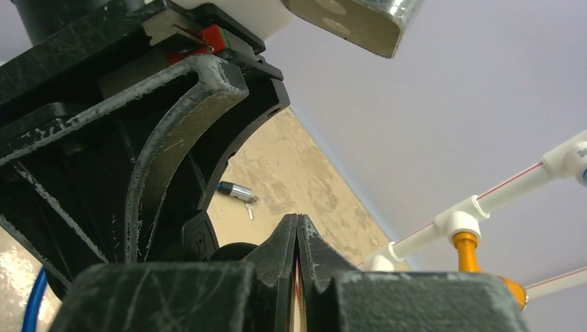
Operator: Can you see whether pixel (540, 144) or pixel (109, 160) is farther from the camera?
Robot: pixel (540, 144)
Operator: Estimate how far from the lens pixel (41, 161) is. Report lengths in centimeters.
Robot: 9.8
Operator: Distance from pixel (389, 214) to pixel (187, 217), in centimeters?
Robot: 76.6
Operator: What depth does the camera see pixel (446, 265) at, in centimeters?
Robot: 76.7
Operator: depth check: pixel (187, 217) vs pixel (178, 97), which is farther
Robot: pixel (187, 217)
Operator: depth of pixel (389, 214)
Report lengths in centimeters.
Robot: 82.4
